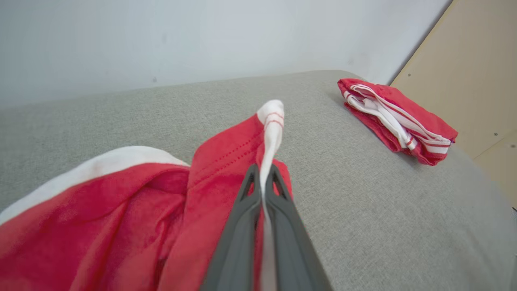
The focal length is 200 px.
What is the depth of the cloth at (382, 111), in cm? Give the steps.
True span: about 18.9 cm
Edge pixels: (338, 82), (446, 154)
Span in the image = sqrt((446 - 338)^2 + (154 - 82)^2) = 130 px
Depth = focal length * true span / span in the image = 200 * 18.9 / 130 = 29.1 cm
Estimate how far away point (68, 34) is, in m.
0.314
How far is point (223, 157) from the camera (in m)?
0.125
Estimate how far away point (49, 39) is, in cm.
30.4
